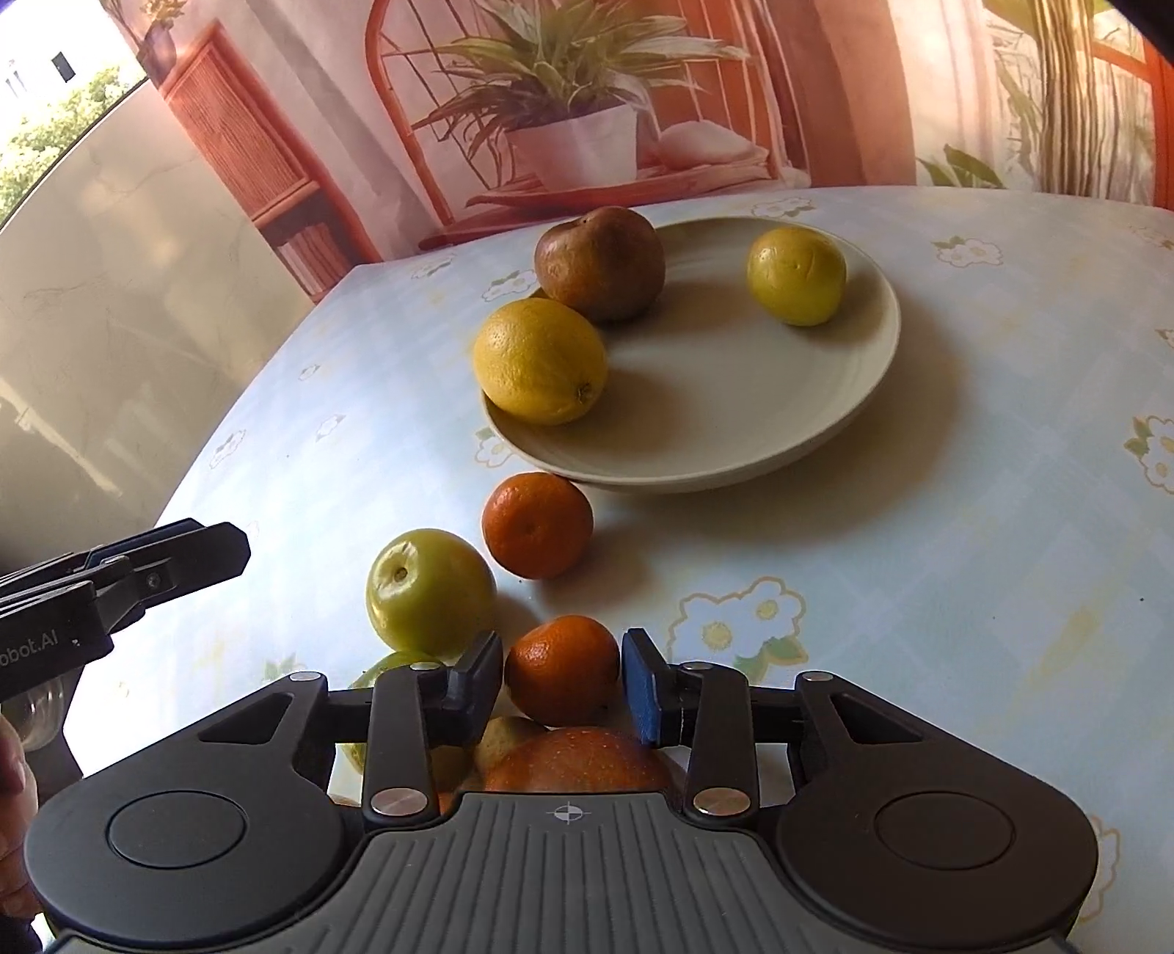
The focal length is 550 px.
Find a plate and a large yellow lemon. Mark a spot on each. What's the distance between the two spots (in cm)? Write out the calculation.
Plate: at (715, 395), depth ≈ 22.6 cm
Large yellow lemon: at (540, 359), depth ≈ 21.2 cm
Offset in the image plane ≈ 7.5 cm
Depth offset = 22.6 - 21.2 = 1.4 cm
Total distance = sqrt(offset in the image plane^2 + depth offset^2) = sqrt(7.5^2 + 1.4^2) = 7.6 cm
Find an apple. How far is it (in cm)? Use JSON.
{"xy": [601, 263], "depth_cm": 24.1}
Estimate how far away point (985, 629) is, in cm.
13.0
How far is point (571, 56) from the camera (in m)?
0.373
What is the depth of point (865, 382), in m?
0.175
